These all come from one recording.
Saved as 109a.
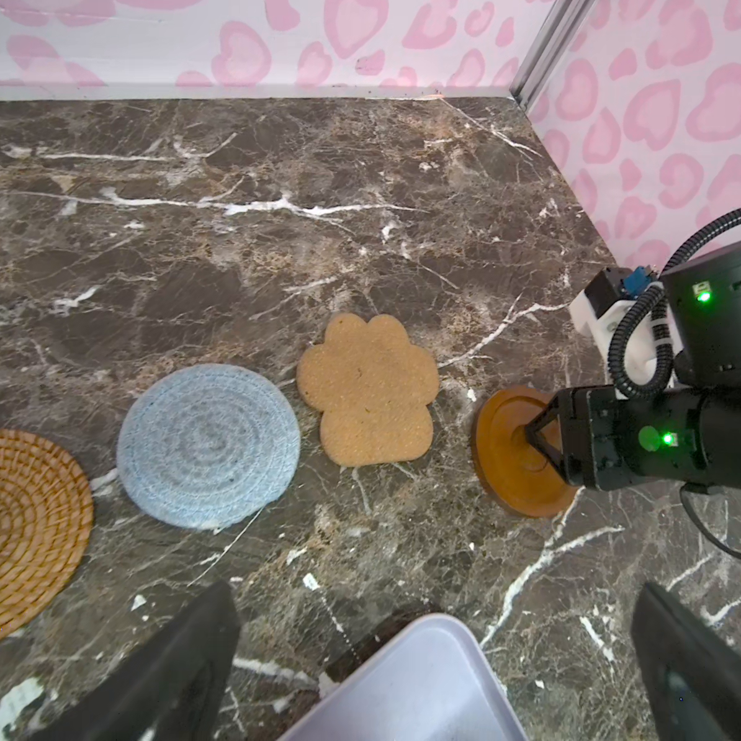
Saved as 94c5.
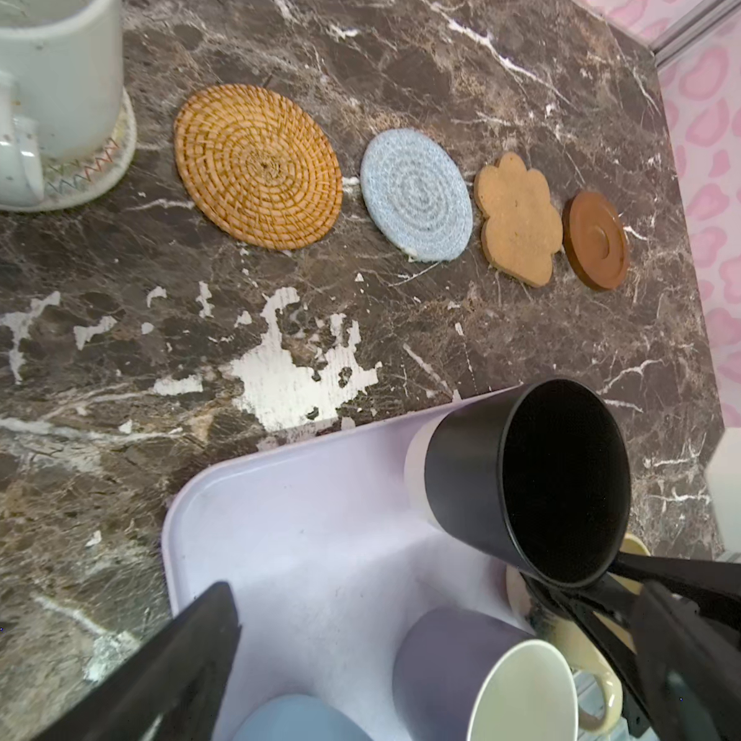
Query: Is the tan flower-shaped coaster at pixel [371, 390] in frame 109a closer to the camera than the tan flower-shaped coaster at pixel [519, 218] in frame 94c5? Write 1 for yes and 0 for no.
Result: 1
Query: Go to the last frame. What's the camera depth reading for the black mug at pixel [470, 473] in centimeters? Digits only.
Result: 19.2
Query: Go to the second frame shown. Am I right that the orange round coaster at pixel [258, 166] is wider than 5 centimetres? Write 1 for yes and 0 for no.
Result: 1
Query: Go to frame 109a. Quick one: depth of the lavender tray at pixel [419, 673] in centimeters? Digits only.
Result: 27.5
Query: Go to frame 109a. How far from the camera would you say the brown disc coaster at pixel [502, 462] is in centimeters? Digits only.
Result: 35.1
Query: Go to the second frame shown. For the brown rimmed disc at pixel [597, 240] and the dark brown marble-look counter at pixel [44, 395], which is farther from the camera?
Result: brown rimmed disc
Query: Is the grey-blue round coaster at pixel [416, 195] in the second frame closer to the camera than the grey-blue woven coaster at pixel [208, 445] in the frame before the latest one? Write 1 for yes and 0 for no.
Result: 0
